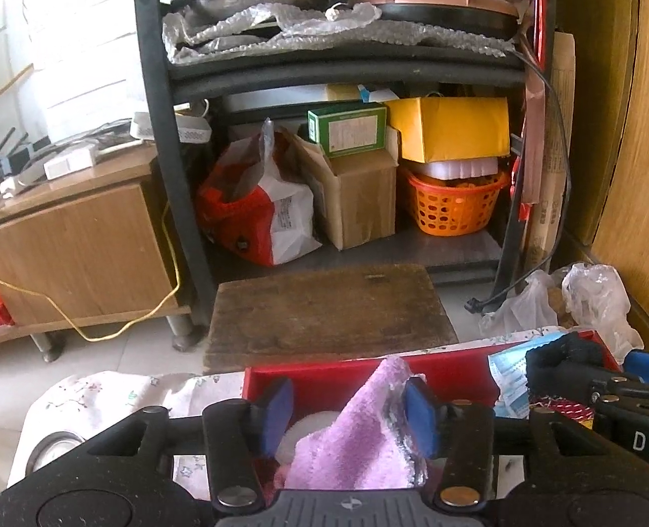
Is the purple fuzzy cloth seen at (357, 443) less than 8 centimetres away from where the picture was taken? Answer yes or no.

No

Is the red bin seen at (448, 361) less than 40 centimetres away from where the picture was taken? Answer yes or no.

Yes

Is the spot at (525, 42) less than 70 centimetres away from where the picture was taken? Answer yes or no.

Yes

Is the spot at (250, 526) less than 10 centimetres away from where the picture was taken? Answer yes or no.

Yes

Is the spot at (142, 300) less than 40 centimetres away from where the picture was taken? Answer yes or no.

No

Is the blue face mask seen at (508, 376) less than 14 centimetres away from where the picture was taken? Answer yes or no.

No

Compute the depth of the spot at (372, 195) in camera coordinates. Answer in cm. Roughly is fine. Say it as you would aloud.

Sixty-eight centimetres

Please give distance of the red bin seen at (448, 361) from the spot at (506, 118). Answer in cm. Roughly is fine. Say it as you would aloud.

Fifty-two centimetres

